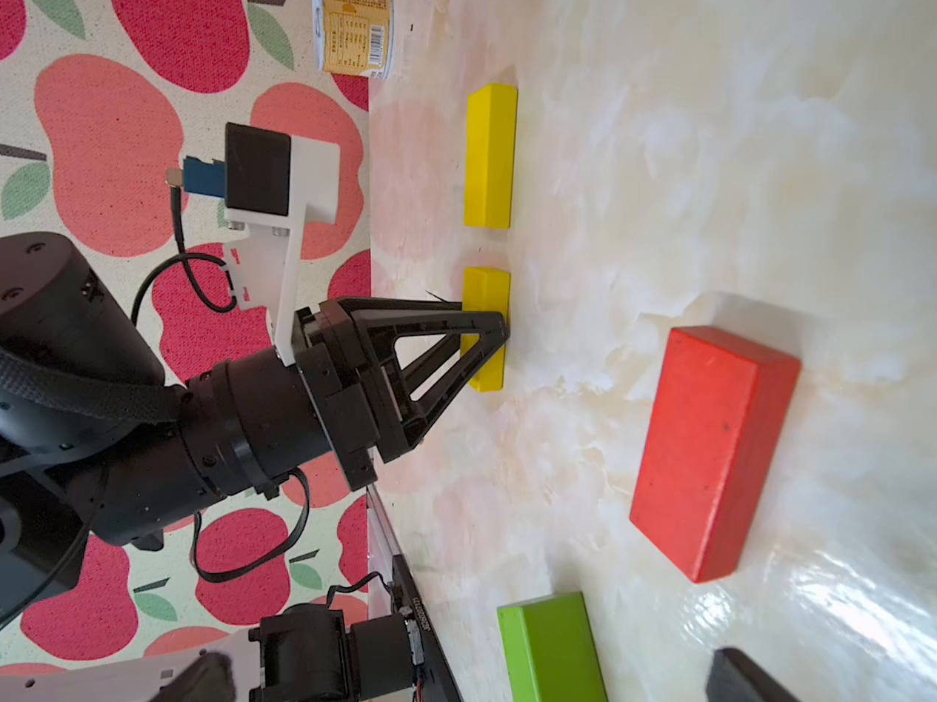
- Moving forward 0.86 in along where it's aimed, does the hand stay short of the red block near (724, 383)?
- yes
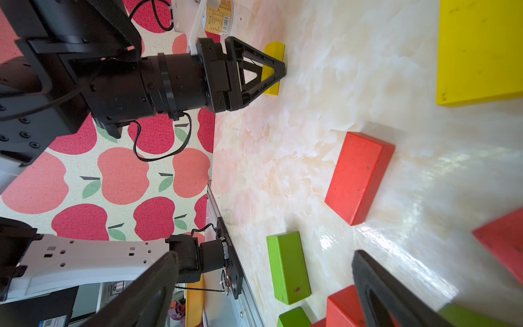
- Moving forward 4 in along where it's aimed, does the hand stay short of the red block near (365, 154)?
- no
